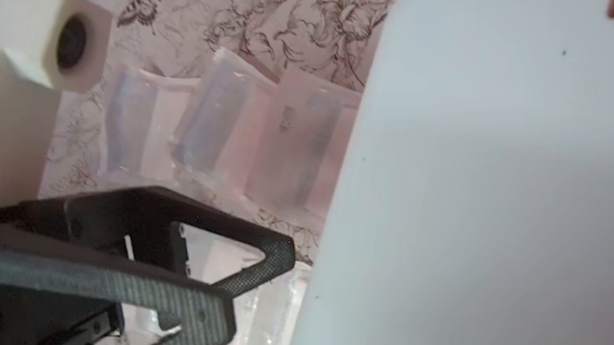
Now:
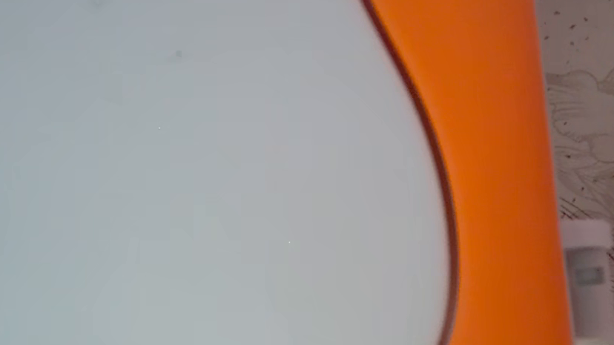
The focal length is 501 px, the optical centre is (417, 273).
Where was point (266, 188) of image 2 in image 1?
[581, 191]
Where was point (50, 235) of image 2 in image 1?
[459, 218]
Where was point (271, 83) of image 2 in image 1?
[586, 129]
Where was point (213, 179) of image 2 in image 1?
[550, 186]
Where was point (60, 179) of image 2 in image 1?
[465, 188]
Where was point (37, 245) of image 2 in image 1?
[452, 223]
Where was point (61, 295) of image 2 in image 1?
[464, 250]
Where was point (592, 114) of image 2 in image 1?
out of view
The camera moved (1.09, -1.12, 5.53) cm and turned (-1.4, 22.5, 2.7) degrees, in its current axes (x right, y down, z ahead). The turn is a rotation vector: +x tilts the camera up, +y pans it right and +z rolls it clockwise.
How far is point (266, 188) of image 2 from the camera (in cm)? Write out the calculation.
In image 1: (581, 191)
Lens distortion: small, but non-square pixels can throw off triangulation
Depth ≈ 7.1 cm
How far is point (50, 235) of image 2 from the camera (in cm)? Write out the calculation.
In image 1: (459, 218)
Lens distortion: small
Corrected for the turn = (459, 218) rotated by (1.4, -22.5, -2.7) degrees = (254, 205)
Disparity in x = 254 − 50 = 204 px
Pixels from centre = 254 − 417 = -163 px
Depth = (focal length × move right − pixels from centre × move ahead) ÷ disparity = (501 × 1.09 − (-163) × 5.53) ÷ 204 = (546.09 − (-901.39)) ÷ 204 = 1447.48 ÷ 204 = 7.1 cm
